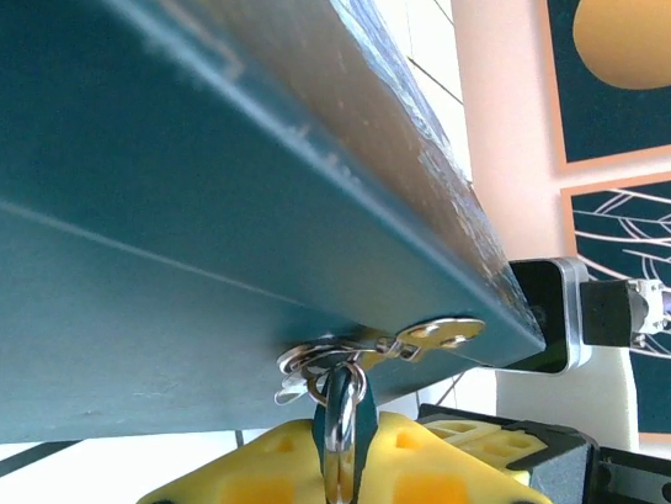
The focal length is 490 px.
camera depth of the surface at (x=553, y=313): 17.2 centimetres
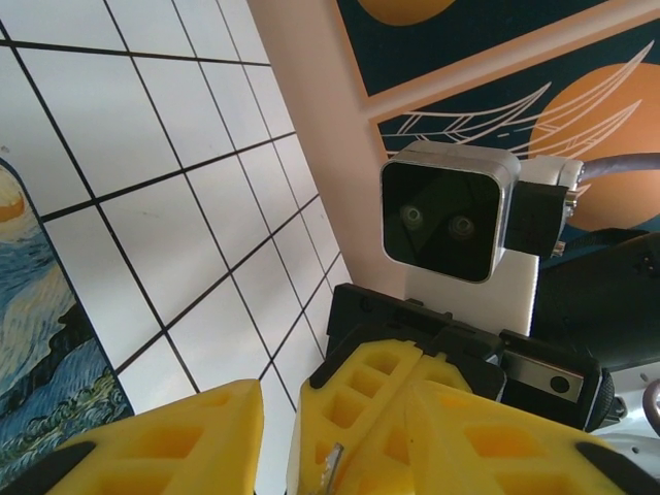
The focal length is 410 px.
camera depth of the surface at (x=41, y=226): 15.4 centimetres
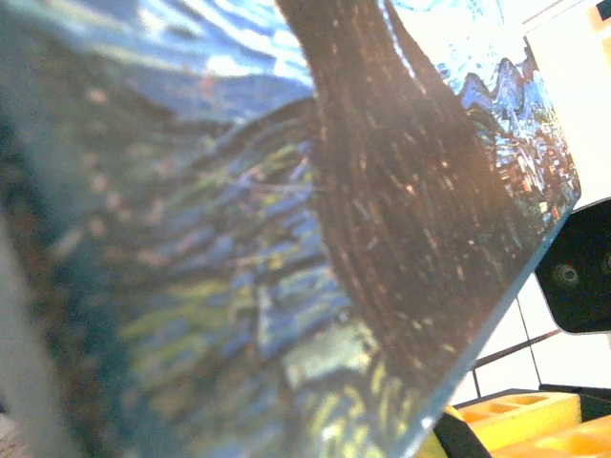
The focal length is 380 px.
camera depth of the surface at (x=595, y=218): 12.7 centimetres
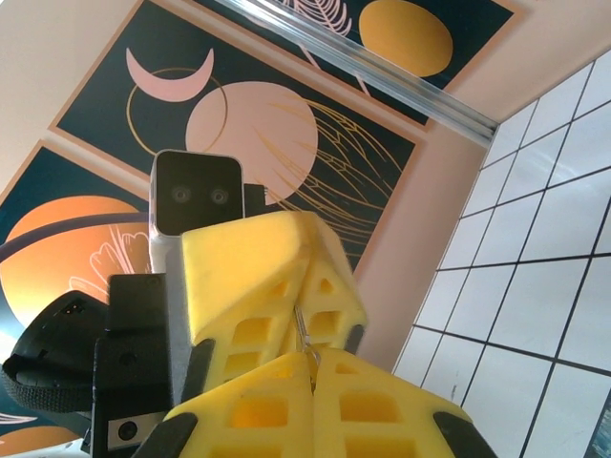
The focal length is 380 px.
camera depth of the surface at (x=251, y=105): 73.0 centimetres
